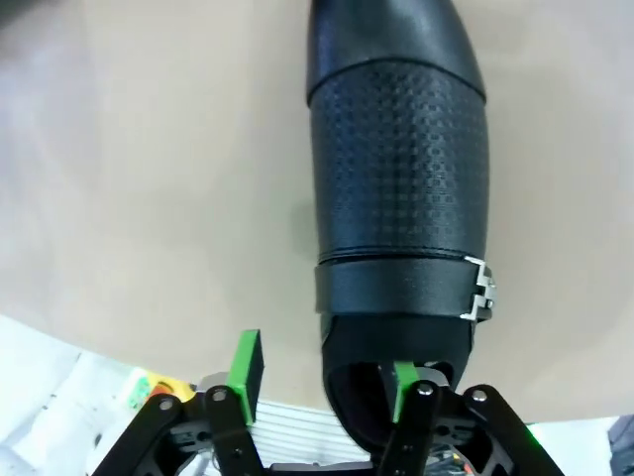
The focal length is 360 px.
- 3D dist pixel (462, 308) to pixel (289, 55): 15.0 centimeters
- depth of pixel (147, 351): 33.7 centimeters
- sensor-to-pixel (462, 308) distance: 13.0 centimeters
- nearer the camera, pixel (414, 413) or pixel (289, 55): pixel (414, 413)
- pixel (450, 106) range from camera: 12.9 centimeters
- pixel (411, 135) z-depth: 12.9 centimeters
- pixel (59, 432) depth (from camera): 41.8 centimeters
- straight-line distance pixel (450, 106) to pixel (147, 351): 35.0 centimeters
